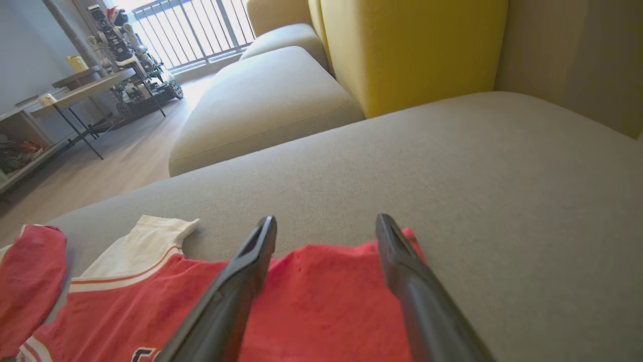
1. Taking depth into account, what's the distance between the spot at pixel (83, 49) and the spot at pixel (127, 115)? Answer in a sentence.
distance from the spot at pixel (83, 49) to the spot at pixel (127, 115) is roughly 943 mm
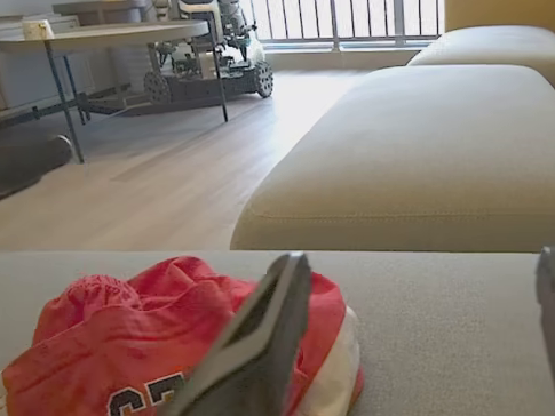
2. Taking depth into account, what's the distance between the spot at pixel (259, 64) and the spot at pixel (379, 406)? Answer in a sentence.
distance from the spot at pixel (259, 64) to the spot at pixel (379, 406) is roughly 3153 mm
